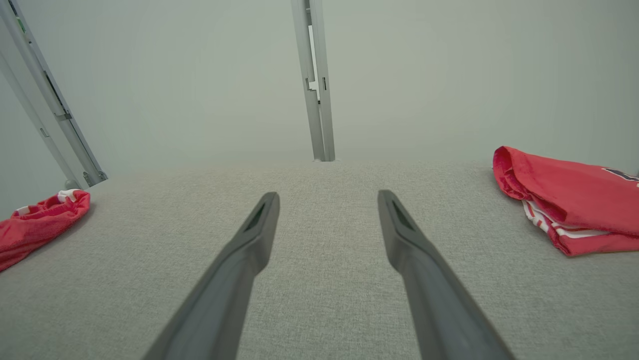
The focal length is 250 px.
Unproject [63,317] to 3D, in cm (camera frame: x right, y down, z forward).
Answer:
(-27.6, 14.8, 24.6)

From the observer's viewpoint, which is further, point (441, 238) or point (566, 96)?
point (566, 96)

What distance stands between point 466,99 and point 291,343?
735 mm

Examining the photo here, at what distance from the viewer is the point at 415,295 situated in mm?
69

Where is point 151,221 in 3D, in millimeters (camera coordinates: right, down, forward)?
(-258, 64, 373)

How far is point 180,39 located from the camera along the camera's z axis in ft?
2.49

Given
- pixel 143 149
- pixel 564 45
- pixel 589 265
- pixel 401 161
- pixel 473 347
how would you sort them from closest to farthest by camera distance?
pixel 473 347 → pixel 589 265 → pixel 401 161 → pixel 564 45 → pixel 143 149

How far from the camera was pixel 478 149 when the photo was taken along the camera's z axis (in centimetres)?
73.7

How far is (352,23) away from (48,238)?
30.23 inches

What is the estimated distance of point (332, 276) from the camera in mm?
248

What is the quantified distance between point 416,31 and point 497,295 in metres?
0.64

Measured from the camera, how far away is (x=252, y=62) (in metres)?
0.75

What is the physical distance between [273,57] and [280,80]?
65mm

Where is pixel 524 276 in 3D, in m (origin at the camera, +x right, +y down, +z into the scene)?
(0.191, 0.091, 0.225)

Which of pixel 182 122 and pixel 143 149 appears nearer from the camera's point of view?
pixel 182 122

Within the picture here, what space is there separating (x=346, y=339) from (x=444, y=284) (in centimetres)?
16.9

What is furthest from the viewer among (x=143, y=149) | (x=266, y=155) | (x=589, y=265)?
(x=143, y=149)

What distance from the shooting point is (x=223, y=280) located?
0.07m

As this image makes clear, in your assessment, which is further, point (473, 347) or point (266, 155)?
point (266, 155)

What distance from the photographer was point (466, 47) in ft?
2.03

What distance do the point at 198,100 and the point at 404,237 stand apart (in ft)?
3.06

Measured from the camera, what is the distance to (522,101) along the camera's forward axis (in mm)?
654

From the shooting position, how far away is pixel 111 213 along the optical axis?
41.5 cm
